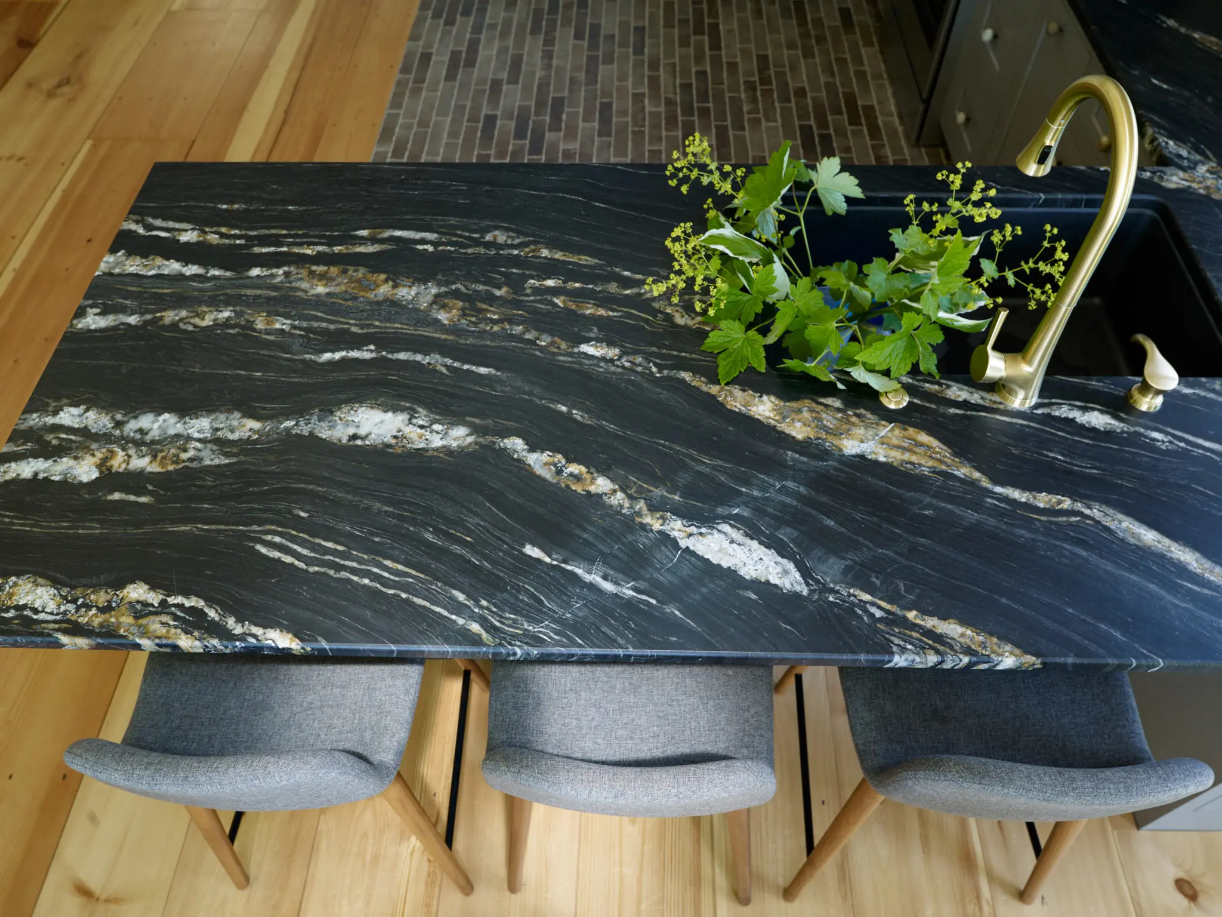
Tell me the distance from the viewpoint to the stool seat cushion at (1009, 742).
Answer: 1.53 m
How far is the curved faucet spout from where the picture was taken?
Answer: 1.34 m
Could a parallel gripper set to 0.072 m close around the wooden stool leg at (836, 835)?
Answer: yes
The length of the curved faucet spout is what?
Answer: 0.40 m
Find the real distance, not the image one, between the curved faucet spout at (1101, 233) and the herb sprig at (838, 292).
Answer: 0.33 m
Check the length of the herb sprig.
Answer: 0.49 m
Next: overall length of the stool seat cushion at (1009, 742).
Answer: 0.47 m
